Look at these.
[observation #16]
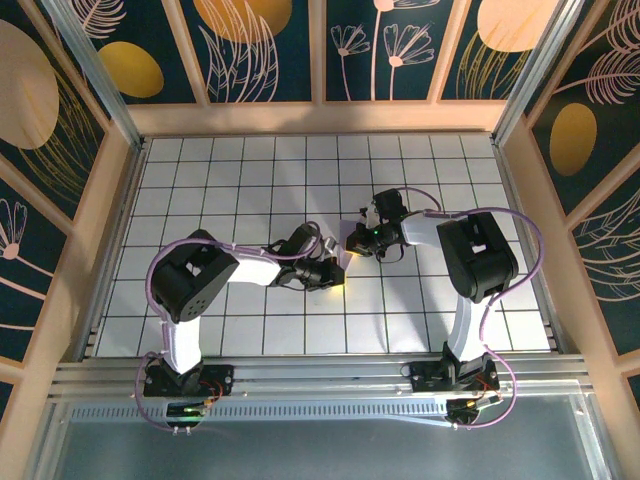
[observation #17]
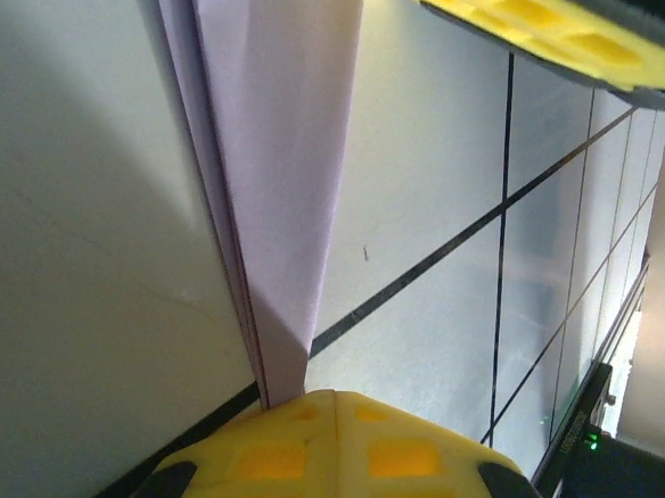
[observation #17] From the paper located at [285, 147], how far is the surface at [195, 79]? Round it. 2cm
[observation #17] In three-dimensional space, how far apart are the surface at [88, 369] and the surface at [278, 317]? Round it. 3cm
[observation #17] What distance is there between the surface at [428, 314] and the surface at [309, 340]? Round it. 5cm
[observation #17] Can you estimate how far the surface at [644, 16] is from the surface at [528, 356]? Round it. 20cm
